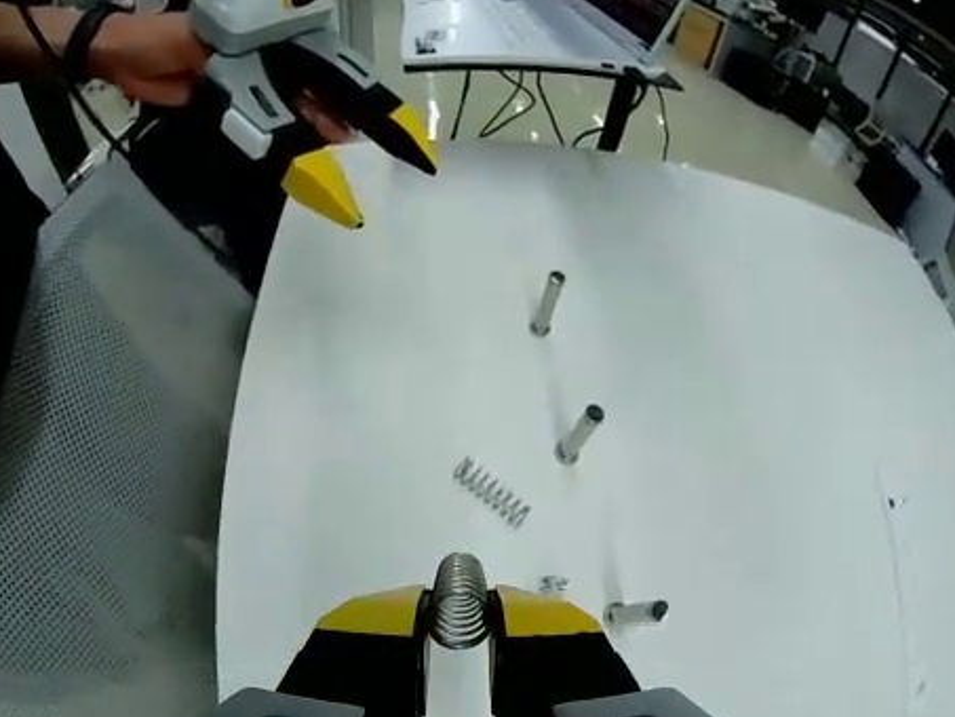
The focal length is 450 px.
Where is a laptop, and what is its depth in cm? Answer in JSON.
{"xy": [471, 30], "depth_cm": 36.0}
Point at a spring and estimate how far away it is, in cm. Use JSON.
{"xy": [466, 473], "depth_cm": 27.6}
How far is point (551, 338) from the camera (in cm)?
33.1
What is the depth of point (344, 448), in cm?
28.1
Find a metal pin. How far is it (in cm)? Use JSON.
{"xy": [593, 414], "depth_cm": 23.5}
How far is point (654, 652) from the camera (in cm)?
22.2
